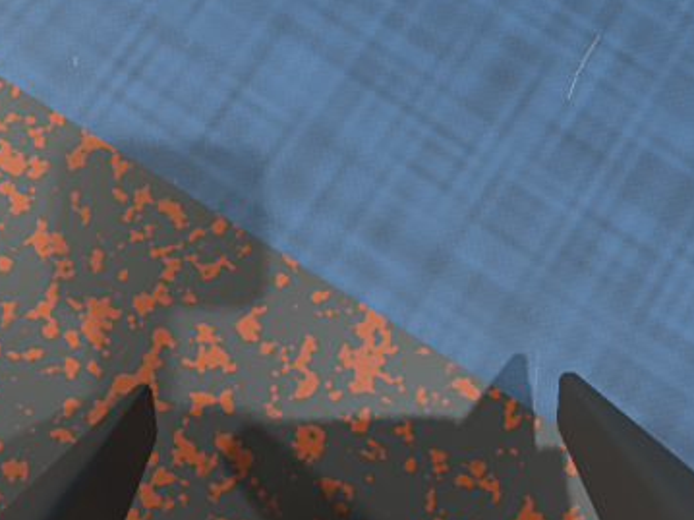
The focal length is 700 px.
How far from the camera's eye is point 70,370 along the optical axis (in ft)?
0.47

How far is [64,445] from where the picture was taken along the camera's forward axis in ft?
0.47

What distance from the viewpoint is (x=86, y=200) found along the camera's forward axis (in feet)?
0.49

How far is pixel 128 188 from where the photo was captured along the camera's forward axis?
0.489 ft

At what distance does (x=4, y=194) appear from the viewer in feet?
0.49

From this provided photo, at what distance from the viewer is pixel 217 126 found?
0.498 feet

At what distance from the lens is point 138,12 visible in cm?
15.4

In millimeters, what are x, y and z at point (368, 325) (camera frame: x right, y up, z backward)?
(4, -14, -147)

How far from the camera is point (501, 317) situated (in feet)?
0.49

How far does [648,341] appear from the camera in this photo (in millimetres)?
149

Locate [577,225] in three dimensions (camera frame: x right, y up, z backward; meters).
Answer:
(0.049, 0.008, -0.152)

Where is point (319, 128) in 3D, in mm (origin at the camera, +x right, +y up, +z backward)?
(-6, 29, -152)
